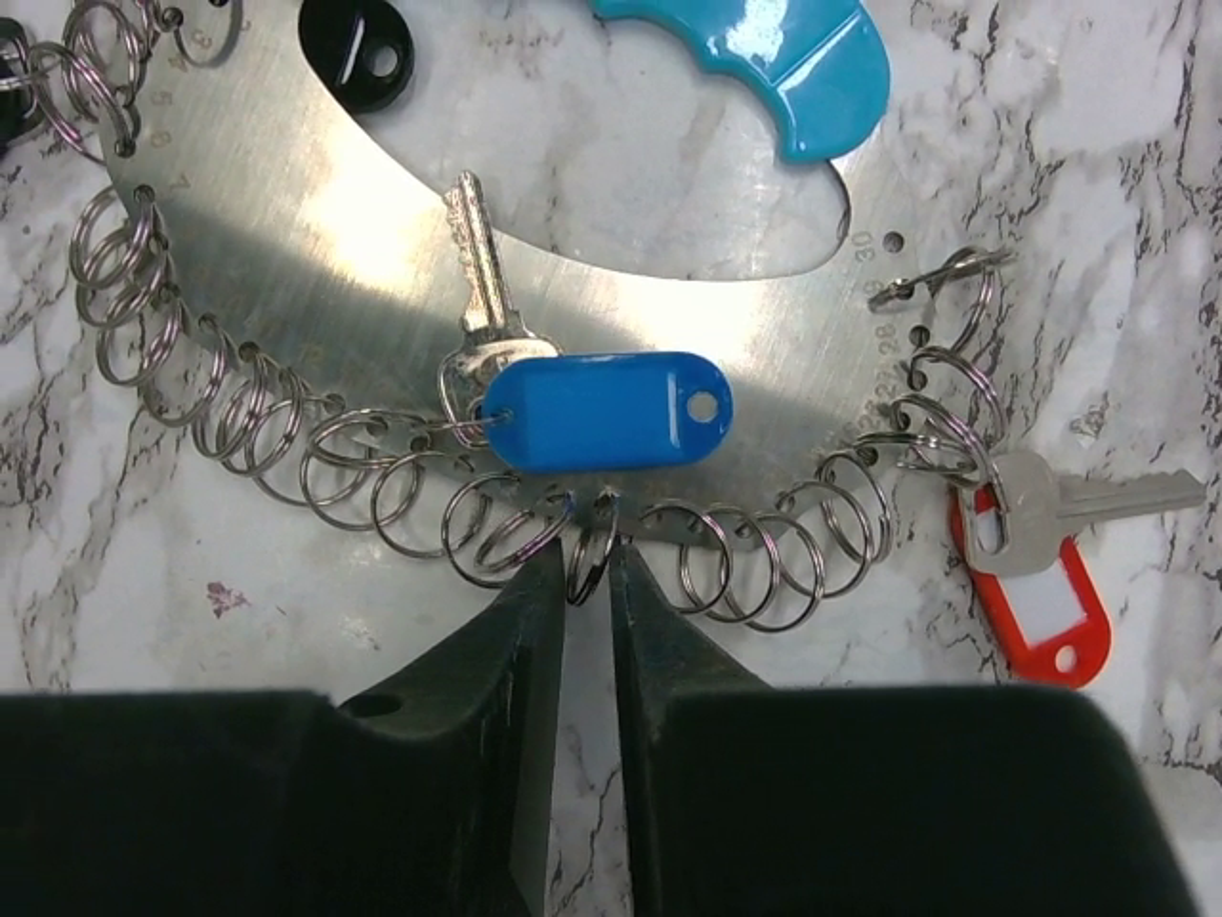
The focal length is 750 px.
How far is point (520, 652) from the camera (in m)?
0.094
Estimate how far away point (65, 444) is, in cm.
15.4
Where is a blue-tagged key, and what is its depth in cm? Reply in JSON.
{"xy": [621, 411], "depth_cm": 14.5}
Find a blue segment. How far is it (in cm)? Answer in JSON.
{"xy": [808, 56], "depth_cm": 14.6}
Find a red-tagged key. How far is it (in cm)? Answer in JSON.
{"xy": [1051, 621], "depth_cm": 15.4}
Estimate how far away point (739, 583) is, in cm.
15.6
